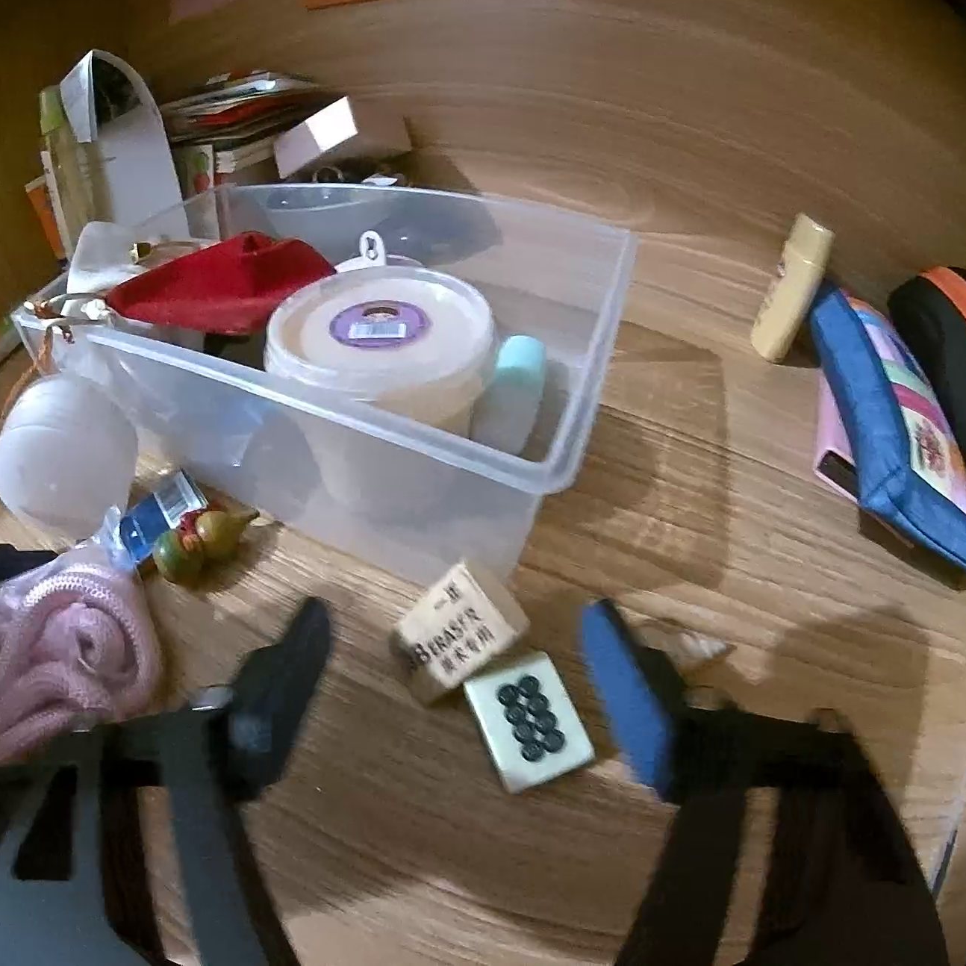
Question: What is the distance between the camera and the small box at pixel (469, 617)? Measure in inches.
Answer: Roughly 4.1 inches

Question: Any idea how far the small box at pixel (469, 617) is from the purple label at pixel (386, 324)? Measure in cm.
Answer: Roughly 8.0 centimeters

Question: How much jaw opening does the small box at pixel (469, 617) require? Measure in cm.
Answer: Roughly 2.3 centimeters

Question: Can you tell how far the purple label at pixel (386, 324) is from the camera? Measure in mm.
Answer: Roughly 121 millimeters

